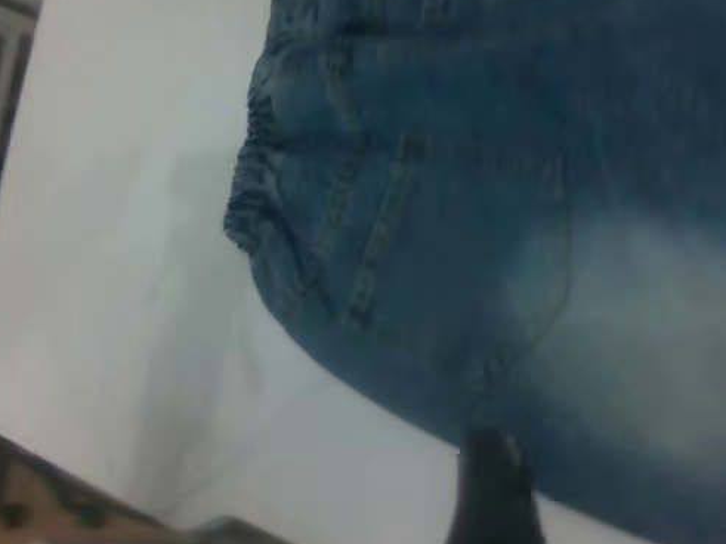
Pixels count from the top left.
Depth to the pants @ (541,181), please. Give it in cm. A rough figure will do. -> 42 cm
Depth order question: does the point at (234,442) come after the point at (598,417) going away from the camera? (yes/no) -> yes
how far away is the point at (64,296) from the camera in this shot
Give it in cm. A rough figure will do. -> 70 cm
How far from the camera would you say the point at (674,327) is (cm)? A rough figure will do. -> 37 cm
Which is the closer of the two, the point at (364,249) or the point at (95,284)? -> the point at (364,249)
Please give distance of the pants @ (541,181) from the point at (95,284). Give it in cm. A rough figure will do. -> 38 cm
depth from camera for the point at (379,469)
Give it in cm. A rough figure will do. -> 47 cm
